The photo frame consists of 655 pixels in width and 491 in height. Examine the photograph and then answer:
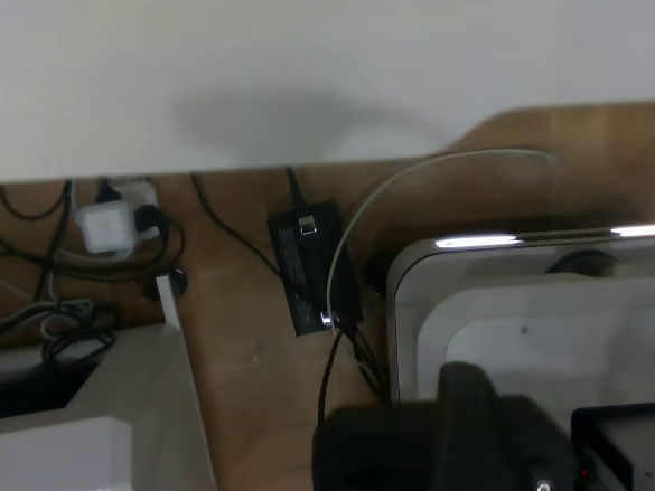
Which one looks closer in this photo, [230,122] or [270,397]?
[230,122]

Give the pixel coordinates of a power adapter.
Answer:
(306, 265)

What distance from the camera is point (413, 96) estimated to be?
16.18 inches

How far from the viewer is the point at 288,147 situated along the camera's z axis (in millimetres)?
414

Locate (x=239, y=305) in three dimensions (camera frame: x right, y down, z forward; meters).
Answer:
(-0.084, 0.058, 0.650)

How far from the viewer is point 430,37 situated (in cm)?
40.4

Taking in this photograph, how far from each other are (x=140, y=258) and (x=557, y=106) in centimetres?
41.0

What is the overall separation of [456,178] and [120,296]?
1.121ft

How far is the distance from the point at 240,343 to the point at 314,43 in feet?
1.118

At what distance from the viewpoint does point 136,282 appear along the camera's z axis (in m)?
0.664

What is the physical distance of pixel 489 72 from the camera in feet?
1.343

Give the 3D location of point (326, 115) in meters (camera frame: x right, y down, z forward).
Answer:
(-0.001, -0.078, 0.411)

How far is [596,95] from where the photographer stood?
1.358 feet

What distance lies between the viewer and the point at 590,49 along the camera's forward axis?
0.408 m

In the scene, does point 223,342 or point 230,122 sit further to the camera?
point 223,342

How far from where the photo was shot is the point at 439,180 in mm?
646
